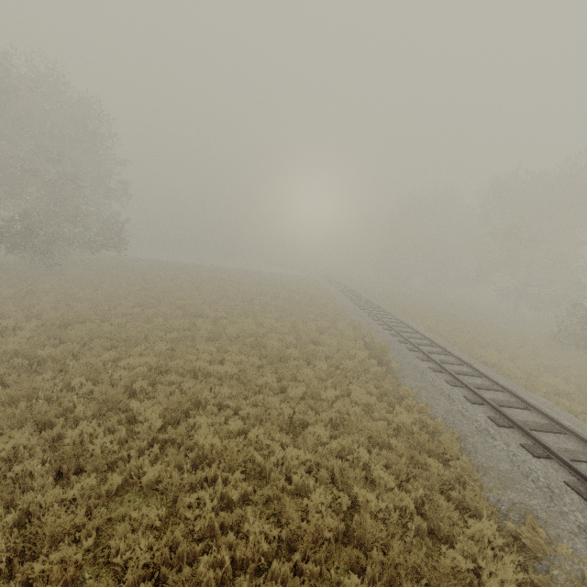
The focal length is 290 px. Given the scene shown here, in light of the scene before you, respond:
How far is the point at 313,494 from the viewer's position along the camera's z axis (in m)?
5.27

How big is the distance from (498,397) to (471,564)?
23.7 feet

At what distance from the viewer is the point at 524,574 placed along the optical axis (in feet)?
14.9

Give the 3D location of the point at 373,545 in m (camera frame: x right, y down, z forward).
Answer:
(1.38, 4.32, 5.04)

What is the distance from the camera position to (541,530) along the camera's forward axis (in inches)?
201

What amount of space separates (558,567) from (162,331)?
43.8 ft

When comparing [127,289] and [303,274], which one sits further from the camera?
[303,274]

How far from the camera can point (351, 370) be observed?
11.8 meters

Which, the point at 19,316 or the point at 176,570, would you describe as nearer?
the point at 176,570

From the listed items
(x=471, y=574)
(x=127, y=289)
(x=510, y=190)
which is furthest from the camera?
(x=510, y=190)

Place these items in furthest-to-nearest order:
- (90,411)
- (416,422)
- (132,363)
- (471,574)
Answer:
(132,363)
(416,422)
(90,411)
(471,574)

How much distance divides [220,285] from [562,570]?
26077 mm

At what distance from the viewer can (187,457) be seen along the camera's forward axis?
6008mm

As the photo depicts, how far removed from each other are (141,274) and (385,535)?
95.2 feet

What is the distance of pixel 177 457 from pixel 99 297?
629 inches

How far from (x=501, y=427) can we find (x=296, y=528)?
6.59 meters

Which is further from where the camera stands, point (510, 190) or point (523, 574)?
point (510, 190)

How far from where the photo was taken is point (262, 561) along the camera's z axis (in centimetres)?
426

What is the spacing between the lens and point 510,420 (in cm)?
841

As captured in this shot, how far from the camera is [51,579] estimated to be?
12.2 ft

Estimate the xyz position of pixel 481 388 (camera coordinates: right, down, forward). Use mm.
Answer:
(6868, 3459, 10695)

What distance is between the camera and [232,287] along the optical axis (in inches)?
1134
